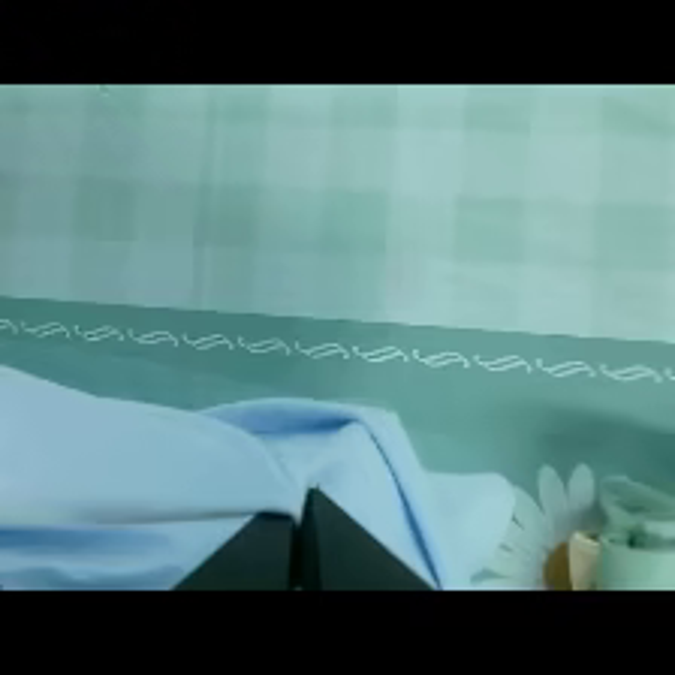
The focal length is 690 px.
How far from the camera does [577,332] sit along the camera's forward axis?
405 mm

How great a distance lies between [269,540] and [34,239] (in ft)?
1.181

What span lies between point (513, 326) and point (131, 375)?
0.237m

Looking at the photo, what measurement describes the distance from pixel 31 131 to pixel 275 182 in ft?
0.545

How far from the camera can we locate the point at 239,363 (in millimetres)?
429

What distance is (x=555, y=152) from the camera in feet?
1.365

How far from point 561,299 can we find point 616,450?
0.303 feet

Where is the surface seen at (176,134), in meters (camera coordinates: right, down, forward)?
(-0.075, -0.154, 0.443)

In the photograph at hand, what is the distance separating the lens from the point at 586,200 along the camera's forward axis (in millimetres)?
410

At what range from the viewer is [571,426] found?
40.1 cm

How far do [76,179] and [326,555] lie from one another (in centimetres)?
37.3

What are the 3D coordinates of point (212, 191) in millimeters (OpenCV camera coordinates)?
(-51, -116, 437)

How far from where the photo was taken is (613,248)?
0.406 metres

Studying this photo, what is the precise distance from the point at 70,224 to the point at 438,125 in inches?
9.47

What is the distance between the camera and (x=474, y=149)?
420 mm

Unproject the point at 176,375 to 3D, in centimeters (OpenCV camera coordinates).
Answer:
(-7.3, 0.0, 43.3)

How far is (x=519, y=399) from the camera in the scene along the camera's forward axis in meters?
0.406

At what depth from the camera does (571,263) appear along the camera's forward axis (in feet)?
1.340
